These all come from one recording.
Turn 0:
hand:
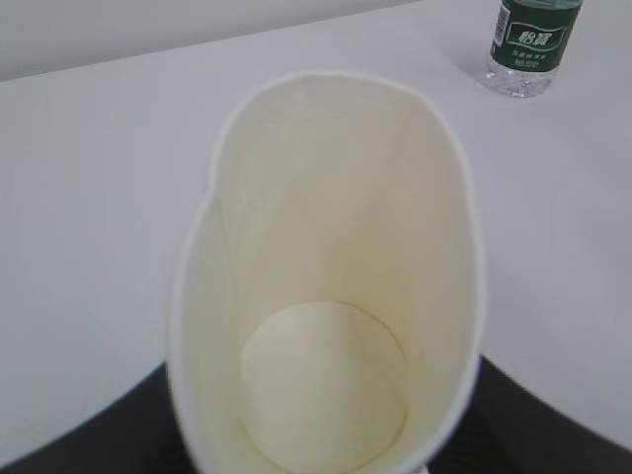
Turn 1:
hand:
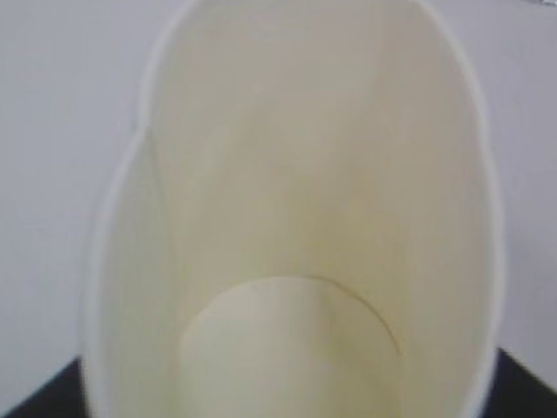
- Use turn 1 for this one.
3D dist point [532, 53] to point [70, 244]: 29 centimetres.
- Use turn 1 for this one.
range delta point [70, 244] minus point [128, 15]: -12 centimetres.
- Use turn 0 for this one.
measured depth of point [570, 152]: 38 centimetres.
